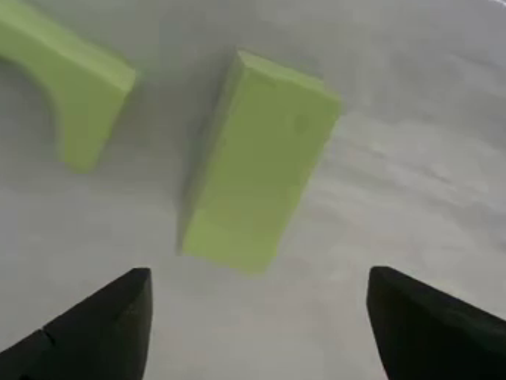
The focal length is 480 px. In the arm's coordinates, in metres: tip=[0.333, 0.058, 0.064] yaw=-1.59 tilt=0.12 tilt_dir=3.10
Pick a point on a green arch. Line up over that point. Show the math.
Green arch: pixel (3, 50)
Spot straight below the gripper: (261, 209)
Gap right in the picture ≈ -0.067 m
Gap up in the picture ≈ 0.047 m
Picture right, in the arm's axes = (cos(yaw), sin(yaw)) = (cos(-1.59), sin(-1.59)) = (-0.019, -1.000)
Picture up, in the arm's axes = (-sin(yaw), cos(yaw)) = (1.000, -0.019)
Move = gap right × picture right + gap up × picture up = -0.067 × (-0.019, -1.000) + 0.047 × (1.000, -0.019) = (0.048, 0.066) m
Target = tip + move = (0.333, 0.058) + (0.048, 0.066) = (0.381, 0.124) m
Length of the move = √(0.048² + 0.066²) = 0.082 m
Already lined up (within 0.02 m)? 0.082 ≥ 0.02, so no
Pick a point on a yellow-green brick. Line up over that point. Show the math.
Yellow-green brick: pixel (256, 159)
Spot straight below the gripper: (261, 209)
Gap right in the picture ≈ -0.001 m
Gap up in the picture ≈ 0.016 m
Picture right, in the arm's axes = (cos(yaw), sin(yaw)) = (cos(-1.59), sin(-1.59)) = (-0.019, -1.000)
Picture up, in the arm's axes = (-sin(yaw), cos(yaw)) = (1.000, -0.019)
Move = gap right × picture right + gap up × picture up = -0.001 × (-0.019, -1.000) + 0.016 × (1.000, -0.019) = (0.016, 0.001) m
Target = tip + move = (0.333, 0.058) + (0.016, 0.001) = (0.349, 0.059) m
Length of the move = √(0.016² + 0.001²) = 0.016 m
Already lined up (within 0.02 m)? 0.016 < 0.02, so yes
